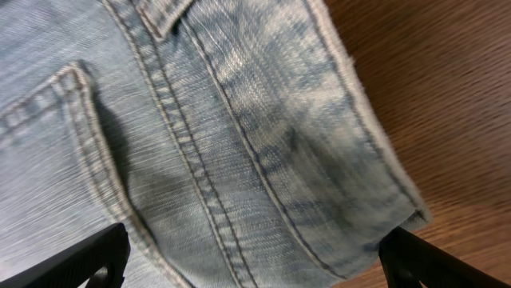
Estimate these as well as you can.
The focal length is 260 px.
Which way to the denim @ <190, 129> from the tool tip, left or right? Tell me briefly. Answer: In this image, the denim @ <190, 129> sits on the gripper's left.
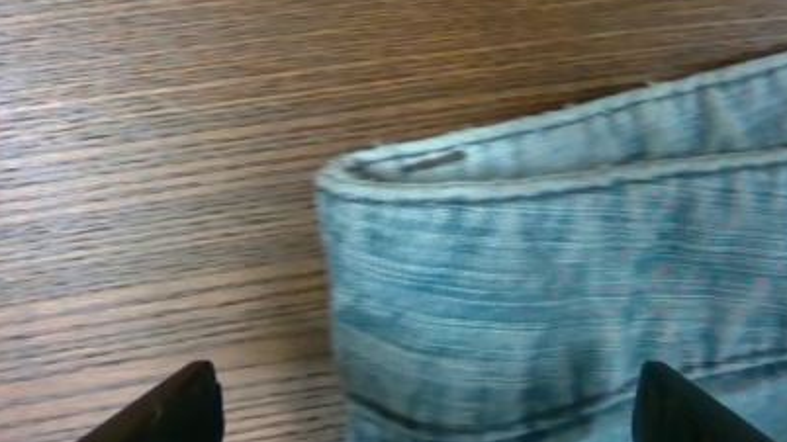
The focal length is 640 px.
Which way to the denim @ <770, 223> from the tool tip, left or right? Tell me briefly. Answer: In this image, the denim @ <770, 223> sits on the gripper's right.
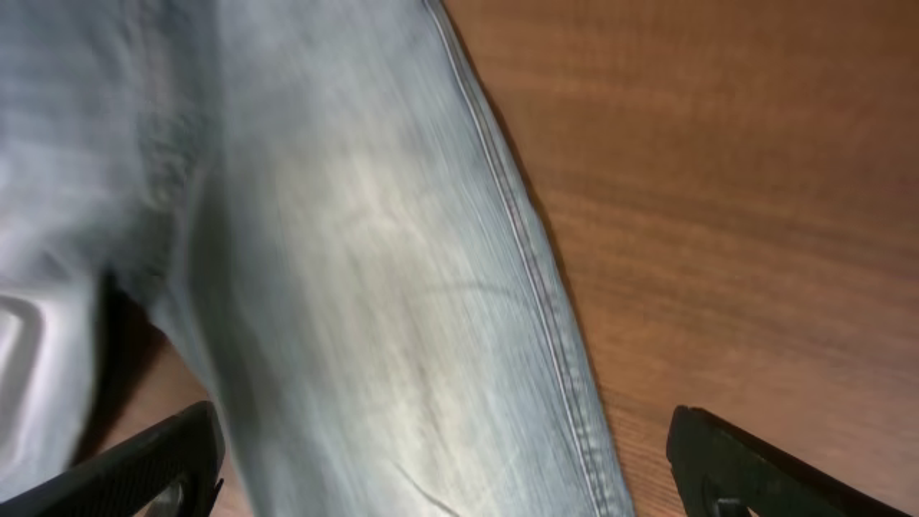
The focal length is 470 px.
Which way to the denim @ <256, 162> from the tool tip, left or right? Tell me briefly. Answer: In this image, the denim @ <256, 162> sits on the gripper's left.
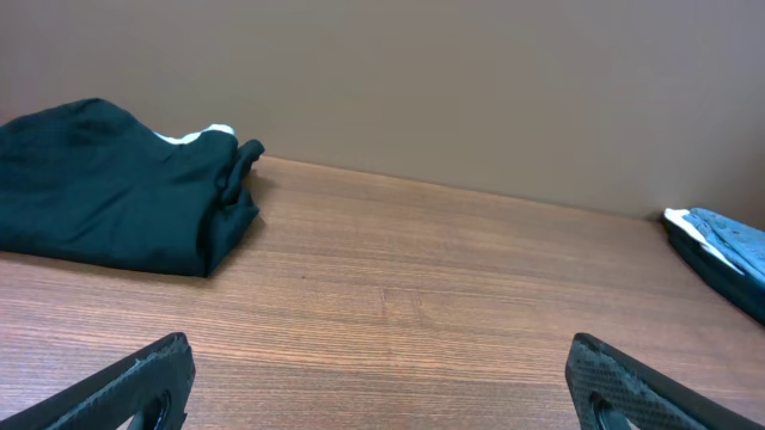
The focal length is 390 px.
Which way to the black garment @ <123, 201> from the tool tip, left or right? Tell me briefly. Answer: In this image, the black garment @ <123, 201> sits on the gripper's left.
